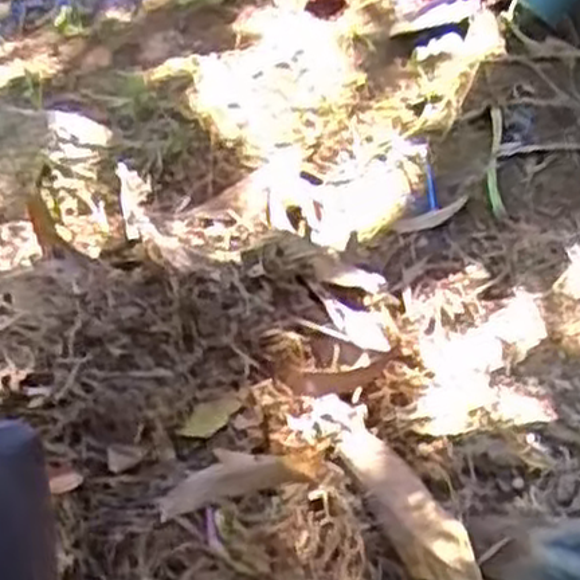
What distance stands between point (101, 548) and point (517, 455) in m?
0.326

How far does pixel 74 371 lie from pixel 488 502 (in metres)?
0.328

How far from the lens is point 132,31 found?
1.278 m

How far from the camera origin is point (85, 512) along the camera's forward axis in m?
0.701

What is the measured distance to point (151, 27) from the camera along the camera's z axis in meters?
1.276

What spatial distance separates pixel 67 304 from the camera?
0.756 metres

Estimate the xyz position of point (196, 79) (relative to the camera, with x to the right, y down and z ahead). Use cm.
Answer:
(-10.2, -23.1, 114.9)

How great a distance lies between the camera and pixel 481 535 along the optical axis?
77.3 cm

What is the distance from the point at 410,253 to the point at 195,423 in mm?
340

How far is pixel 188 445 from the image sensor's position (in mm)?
722

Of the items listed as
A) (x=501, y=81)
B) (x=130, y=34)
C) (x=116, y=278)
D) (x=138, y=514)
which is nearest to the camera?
(x=138, y=514)

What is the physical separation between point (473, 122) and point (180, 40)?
0.381 meters

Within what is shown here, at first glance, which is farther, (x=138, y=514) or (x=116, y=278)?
(x=116, y=278)

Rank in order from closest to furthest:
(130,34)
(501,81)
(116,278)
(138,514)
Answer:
1. (138,514)
2. (116,278)
3. (501,81)
4. (130,34)

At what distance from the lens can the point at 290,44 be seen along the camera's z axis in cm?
118.5

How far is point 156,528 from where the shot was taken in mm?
695

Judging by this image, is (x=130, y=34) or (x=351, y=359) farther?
(x=130, y=34)

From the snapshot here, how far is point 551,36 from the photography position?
1.142 m

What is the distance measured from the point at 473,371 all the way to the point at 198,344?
0.841ft

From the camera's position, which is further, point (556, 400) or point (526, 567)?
point (556, 400)

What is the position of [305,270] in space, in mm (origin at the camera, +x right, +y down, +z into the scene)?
(13, -16, 848)

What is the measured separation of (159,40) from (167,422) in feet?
2.200

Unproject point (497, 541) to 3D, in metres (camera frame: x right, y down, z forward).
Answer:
(0.154, 0.187, 0.757)
